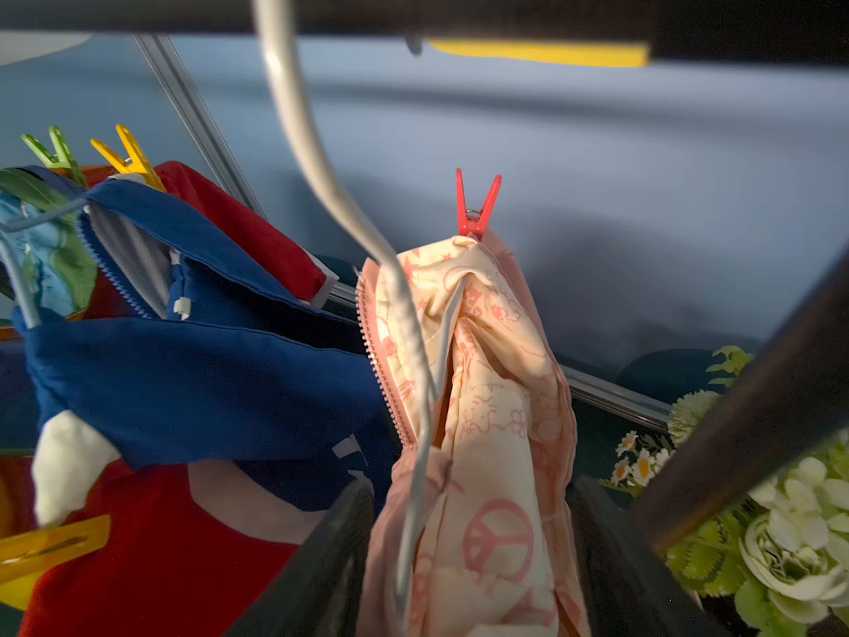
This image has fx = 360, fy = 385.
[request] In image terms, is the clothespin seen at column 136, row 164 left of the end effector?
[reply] Yes
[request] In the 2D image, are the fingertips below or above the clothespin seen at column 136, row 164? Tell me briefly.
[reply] The fingertips appear below the clothespin seen at column 136, row 164 in the 2D image.
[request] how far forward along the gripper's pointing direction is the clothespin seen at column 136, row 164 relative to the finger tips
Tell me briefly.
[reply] Something like 0.255 metres.
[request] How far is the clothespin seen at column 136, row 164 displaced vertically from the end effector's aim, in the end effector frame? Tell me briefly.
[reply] Moving 0.050 metres up aligns it.
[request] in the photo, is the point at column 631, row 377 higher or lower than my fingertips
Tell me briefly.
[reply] The point at column 631, row 377 is higher in the photo.
